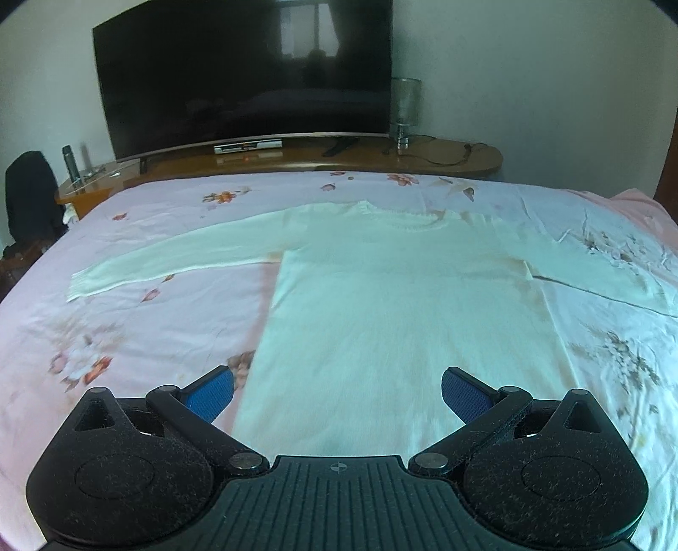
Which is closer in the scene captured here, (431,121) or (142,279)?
(142,279)

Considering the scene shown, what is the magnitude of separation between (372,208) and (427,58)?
96.1 centimetres

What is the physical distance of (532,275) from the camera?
0.422 metres

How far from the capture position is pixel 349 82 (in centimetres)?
89.6

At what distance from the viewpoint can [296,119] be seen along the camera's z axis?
3.288ft

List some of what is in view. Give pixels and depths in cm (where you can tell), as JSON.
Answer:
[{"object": "wooden console", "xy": [423, 158], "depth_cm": 102.2}, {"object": "pale cream long-sleeved sweater", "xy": [402, 305], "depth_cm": 37.4}, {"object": "glass lamp", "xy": [404, 110]}, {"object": "dark bag", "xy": [30, 191]}, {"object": "large dark TV", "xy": [242, 76], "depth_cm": 88.0}]

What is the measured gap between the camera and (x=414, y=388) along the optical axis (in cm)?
29.1

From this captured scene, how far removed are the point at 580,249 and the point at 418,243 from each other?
1.156 ft

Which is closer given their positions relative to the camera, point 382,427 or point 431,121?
point 382,427

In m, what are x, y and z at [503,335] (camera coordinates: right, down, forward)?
(0.192, 0.050, 0.336)

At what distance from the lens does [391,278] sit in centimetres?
41.1

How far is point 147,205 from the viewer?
23.43 inches

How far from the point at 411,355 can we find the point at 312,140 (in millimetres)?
1040

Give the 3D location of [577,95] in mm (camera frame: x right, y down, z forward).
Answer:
(1117, -931, 946)

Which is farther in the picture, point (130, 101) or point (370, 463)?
point (130, 101)

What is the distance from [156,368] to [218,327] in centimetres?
8.9

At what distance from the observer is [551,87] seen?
0.963m

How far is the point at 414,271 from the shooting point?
424 millimetres
